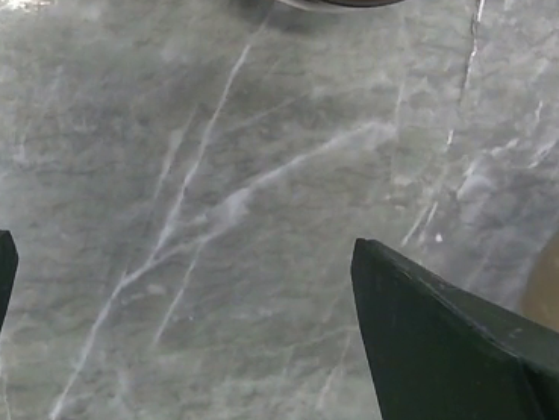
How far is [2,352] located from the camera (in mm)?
262

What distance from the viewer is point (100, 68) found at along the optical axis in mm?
245

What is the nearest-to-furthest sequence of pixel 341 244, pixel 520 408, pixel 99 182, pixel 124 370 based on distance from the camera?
pixel 520 408
pixel 99 182
pixel 124 370
pixel 341 244

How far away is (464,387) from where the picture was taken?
3.56 inches

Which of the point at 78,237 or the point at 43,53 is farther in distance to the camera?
the point at 78,237

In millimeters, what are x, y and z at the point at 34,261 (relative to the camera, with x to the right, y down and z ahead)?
(-110, 23, 256)

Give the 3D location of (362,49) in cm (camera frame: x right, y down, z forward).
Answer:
(4.0, -7.8, 29.0)

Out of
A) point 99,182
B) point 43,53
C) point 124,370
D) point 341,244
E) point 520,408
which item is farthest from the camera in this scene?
point 341,244

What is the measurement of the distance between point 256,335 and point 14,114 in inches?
6.40

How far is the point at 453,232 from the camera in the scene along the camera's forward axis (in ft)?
1.12

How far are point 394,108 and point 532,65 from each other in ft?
0.28

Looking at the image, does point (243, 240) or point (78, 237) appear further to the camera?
point (243, 240)

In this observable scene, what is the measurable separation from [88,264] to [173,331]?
0.06 meters

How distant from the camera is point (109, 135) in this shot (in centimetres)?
25.4

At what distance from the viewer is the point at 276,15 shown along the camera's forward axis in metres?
0.27

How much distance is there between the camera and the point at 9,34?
0.745 ft

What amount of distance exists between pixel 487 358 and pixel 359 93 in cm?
22.7

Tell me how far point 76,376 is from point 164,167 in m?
0.11

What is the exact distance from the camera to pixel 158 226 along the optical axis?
27.5 cm

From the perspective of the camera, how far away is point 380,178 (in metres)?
0.31

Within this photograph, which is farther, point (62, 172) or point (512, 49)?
point (512, 49)

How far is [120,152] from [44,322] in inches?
3.41

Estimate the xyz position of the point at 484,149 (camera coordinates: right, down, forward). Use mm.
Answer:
(110, -33, 335)
